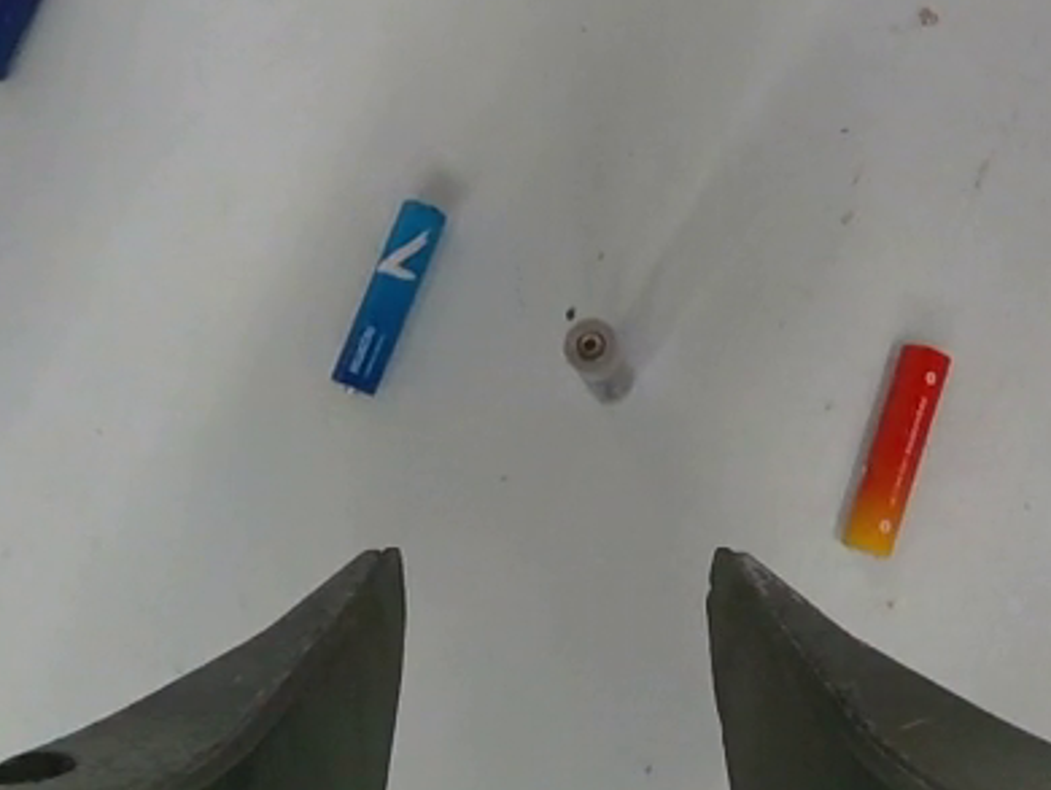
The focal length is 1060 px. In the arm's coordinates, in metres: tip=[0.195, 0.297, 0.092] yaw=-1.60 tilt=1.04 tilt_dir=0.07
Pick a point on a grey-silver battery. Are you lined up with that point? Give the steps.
Grey-silver battery: at (594, 357)
Where the gripper would land if lowered vertically: (616, 588)
Error right in the image: about 0.001 m
Error up in the image: about 0.042 m
Image right, in the arm's axes = (cos(yaw), sin(yaw)) = (cos(-1.60), sin(-1.60)) = (-0.029, -1.000)
Image up, in the arm's axes = (-sin(yaw), cos(yaw)) = (1.000, -0.029)
Move = error right * image right + error up * image up = 0.001 * (-0.029, -1.000) + 0.042 * (1.000, -0.029) = (0.042, -0.002) m
Target = tip + move = (0.195, 0.297) + (0.042, -0.002) = (0.237, 0.295) m
Distance to move = sqrt(0.042^2 + (-0.002)^2) = 0.042 m
Lined up (within 0.02 m)? 0.042 >= 0.02, so no
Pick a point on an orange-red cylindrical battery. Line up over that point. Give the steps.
Orange-red cylindrical battery: at (917, 378)
Where the gripper would land if lowered vertically: (616, 588)
Error right in the image: about 0.063 m
Error up in the image: about 0.041 m
Image right, in the arm's axes = (cos(yaw), sin(yaw)) = (cos(-1.60), sin(-1.60)) = (-0.029, -1.000)
Image up, in the arm's axes = (-sin(yaw), cos(yaw)) = (1.000, -0.029)
Move = error right * image right + error up * image up = 0.063 * (-0.029, -1.000) + 0.041 * (1.000, -0.029) = (0.039, -0.064) m
Target = tip + move = (0.195, 0.297) + (0.039, -0.064) = (0.234, 0.233) m
Distance to move = sqrt(0.039^2 + (-0.064)^2) = 0.075 m
Lined up before the move (within 0.02 m)? 0.075 >= 0.02, so no
